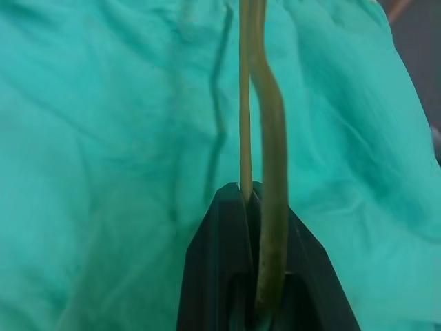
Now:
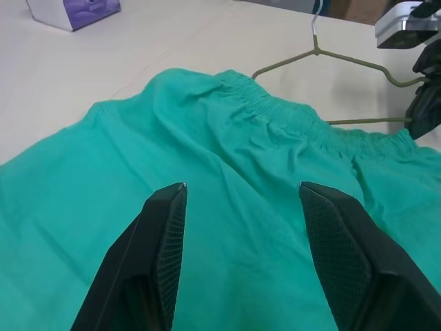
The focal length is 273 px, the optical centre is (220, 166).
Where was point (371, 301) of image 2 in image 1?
on the gripper
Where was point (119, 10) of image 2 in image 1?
out of view
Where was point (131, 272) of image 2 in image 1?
on the gripper
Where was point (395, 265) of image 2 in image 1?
on the gripper
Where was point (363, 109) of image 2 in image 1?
out of view
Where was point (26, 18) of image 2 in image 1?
out of view
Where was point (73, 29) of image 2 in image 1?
out of view
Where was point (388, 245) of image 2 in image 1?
on the gripper
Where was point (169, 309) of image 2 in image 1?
on the gripper
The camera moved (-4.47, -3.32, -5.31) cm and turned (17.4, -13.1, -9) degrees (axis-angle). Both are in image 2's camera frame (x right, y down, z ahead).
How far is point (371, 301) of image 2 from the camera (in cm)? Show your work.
Match in image 1: it moves with the camera, so can't triangulate
Depth by eye ≈ 6.1 cm
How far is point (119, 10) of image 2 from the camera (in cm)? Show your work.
Match in image 1: out of view, so can't triangulate
Depth by eye ≈ 51.0 cm
